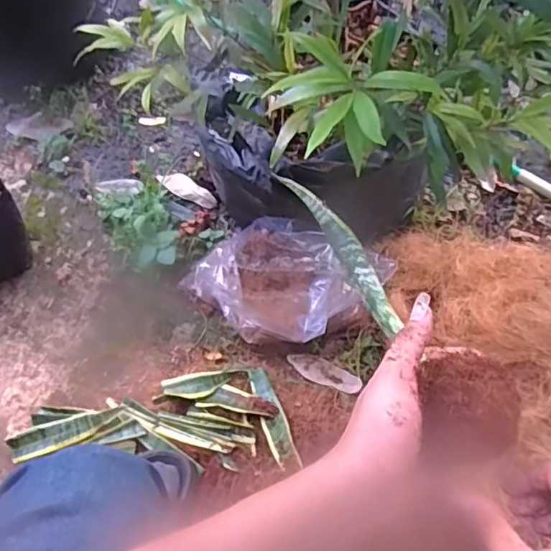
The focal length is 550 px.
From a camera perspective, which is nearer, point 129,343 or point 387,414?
point 387,414

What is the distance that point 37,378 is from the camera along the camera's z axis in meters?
0.886

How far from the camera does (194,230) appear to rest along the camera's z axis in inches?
38.96

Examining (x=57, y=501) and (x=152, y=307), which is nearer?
(x=57, y=501)

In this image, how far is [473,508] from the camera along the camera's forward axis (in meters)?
0.323

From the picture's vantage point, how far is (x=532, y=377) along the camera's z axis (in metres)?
0.654

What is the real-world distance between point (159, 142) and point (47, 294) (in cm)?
37.6

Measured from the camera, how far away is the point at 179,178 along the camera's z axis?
1.039 metres

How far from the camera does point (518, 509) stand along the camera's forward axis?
360 mm

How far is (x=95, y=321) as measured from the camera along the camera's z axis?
93.1 cm

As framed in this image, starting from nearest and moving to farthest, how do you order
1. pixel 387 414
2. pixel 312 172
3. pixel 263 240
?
pixel 387 414 → pixel 312 172 → pixel 263 240

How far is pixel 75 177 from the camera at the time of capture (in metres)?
1.083

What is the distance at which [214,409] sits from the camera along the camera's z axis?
83.6 centimetres

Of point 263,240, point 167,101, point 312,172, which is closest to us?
point 312,172

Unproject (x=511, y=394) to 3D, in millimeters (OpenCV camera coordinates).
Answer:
(145, 73, 339)

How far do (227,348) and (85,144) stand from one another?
1.750ft

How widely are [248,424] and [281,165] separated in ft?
1.256

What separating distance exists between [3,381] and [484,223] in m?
0.855

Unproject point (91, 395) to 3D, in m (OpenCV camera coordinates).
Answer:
(-0.290, 0.189, 0.872)

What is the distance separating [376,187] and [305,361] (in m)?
0.297

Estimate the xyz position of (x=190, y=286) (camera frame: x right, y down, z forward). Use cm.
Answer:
(-14.3, 1.9, 93.1)

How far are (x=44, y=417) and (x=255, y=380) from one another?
323mm

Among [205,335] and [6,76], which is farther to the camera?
[6,76]
